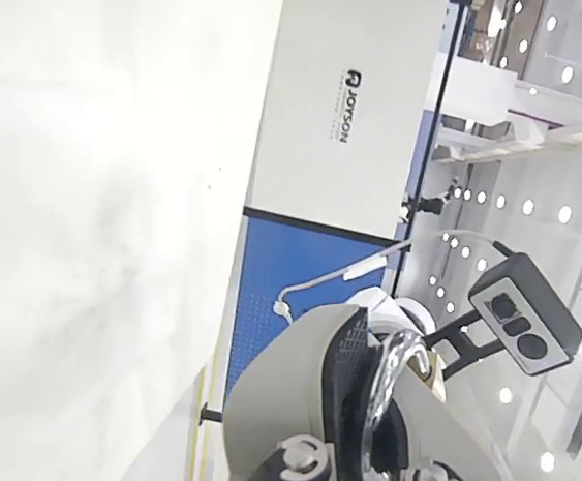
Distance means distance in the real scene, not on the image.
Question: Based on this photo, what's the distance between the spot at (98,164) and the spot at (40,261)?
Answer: ~2.6 inches

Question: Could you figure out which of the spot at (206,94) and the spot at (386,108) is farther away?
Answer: the spot at (386,108)

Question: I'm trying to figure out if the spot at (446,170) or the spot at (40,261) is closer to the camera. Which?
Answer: the spot at (40,261)

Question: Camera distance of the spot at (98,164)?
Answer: ~11.8 inches

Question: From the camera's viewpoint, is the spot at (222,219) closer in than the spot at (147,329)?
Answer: no

